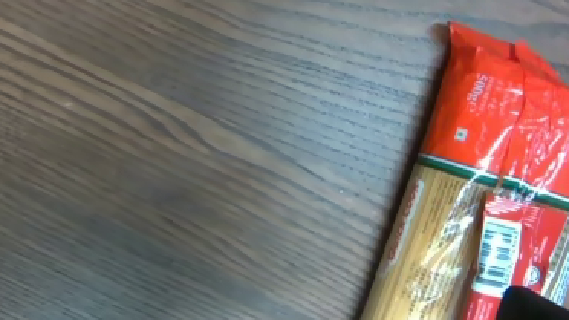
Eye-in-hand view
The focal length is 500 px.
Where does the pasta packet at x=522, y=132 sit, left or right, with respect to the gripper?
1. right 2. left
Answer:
1
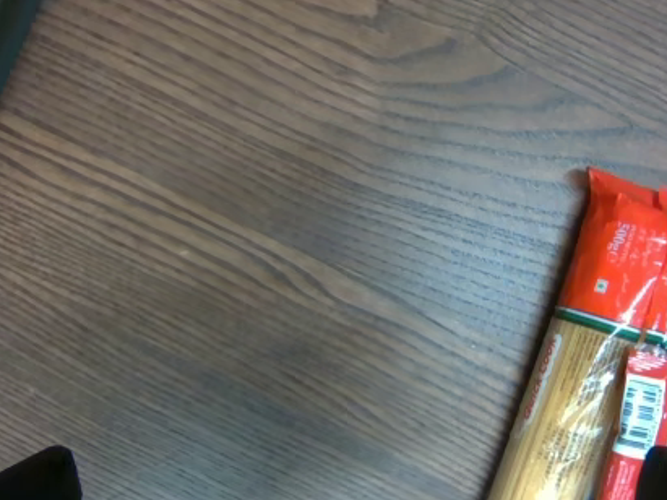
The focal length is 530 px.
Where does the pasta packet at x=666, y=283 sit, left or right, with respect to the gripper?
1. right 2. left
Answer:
1
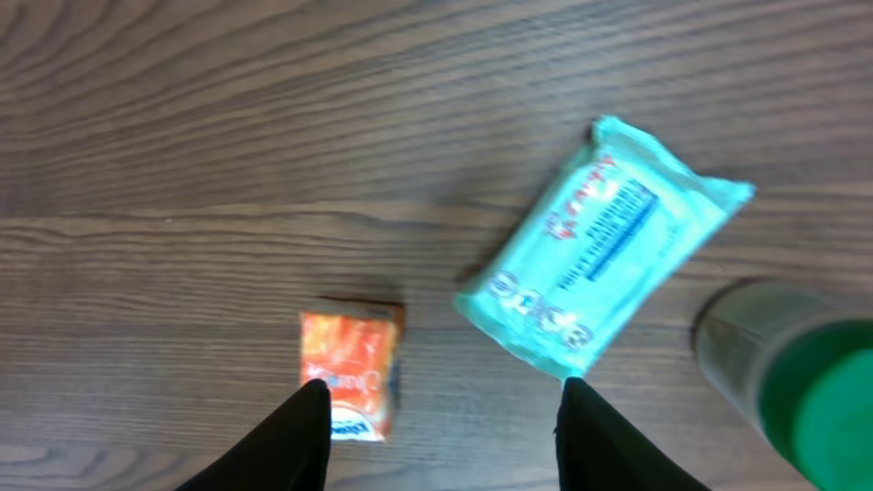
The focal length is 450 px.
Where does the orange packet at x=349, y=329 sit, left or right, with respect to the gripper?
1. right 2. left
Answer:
2
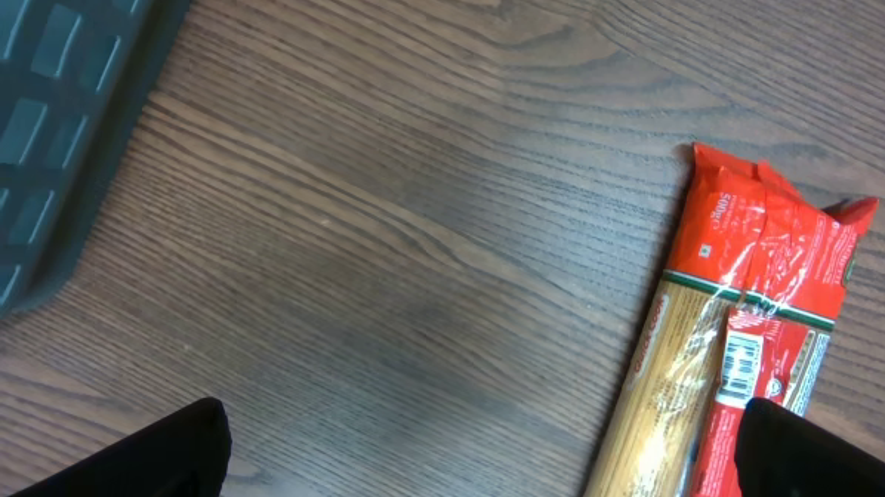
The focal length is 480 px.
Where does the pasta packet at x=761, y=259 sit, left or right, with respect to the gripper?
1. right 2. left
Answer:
1
